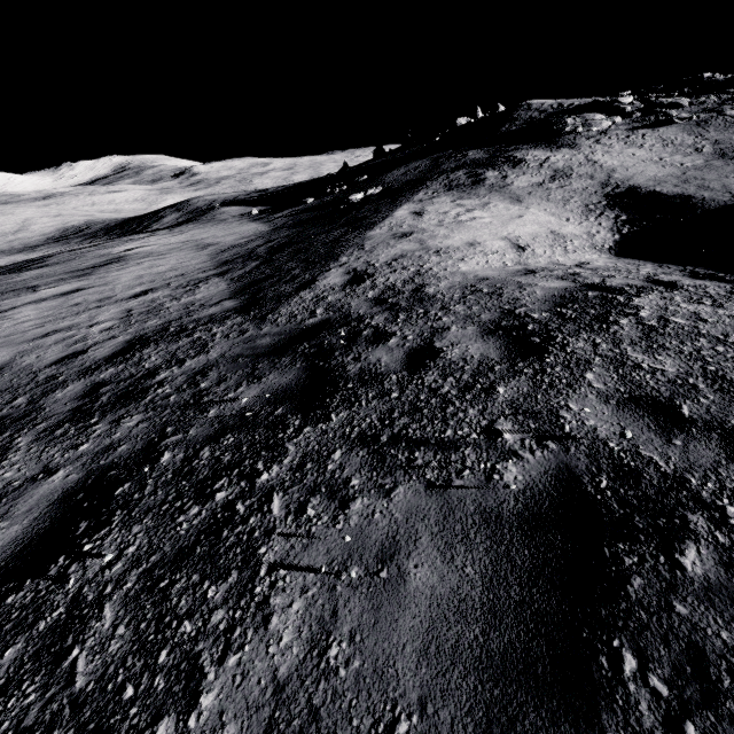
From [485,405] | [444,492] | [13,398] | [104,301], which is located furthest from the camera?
[104,301]

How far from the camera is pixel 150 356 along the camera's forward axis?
5.43m

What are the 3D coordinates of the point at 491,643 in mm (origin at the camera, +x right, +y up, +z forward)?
(495, -1101, 1459)

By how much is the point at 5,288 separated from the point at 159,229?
51.2ft

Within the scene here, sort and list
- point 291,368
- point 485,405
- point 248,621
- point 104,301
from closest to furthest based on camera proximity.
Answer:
point 248,621 → point 485,405 → point 291,368 → point 104,301

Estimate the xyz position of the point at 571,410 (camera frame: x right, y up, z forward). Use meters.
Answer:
(1.49, -0.31, 2.68)

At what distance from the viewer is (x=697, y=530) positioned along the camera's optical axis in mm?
1728

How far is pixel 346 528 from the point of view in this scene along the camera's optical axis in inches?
82.0

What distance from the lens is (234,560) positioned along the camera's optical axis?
2031 mm

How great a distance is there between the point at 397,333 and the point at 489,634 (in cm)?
347

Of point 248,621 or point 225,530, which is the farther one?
point 225,530

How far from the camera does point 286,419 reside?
3244mm

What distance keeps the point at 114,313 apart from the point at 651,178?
1848 cm

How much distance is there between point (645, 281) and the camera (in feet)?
17.9

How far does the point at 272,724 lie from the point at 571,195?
52.4 ft

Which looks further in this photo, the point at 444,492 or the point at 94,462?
the point at 94,462

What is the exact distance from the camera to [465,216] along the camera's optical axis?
1155 centimetres

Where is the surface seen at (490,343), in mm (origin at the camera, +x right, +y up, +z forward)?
(1306, 249, 3889)

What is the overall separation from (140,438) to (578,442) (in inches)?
143

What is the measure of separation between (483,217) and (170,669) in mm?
12288

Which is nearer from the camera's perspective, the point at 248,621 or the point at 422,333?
the point at 248,621

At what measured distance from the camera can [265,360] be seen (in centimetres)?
455

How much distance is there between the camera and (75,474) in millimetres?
3080
